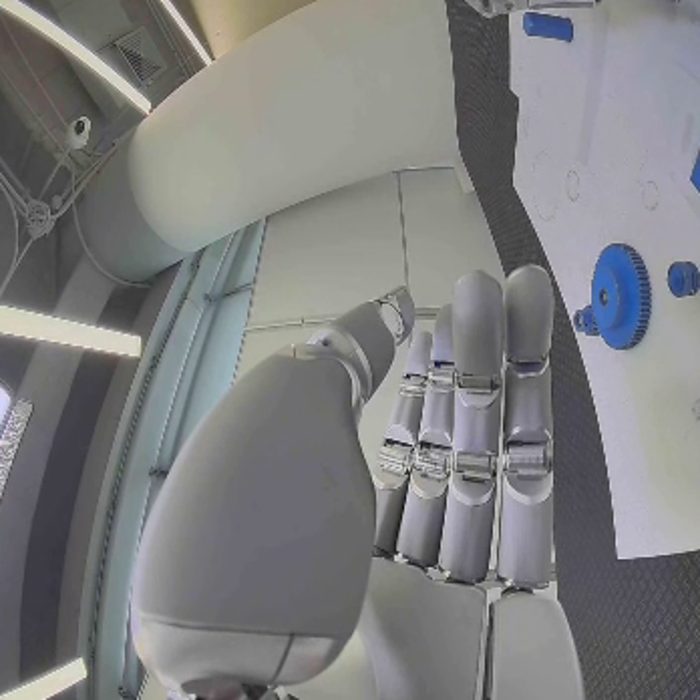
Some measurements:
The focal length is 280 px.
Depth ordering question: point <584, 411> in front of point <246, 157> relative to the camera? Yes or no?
yes
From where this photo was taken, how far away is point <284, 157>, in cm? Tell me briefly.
Roughly 117.6 centimeters from the viewpoint.
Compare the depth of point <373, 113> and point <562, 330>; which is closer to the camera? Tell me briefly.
Point <562, 330>, it seems.
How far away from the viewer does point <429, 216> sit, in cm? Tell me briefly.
Maybe 126.4 centimeters.
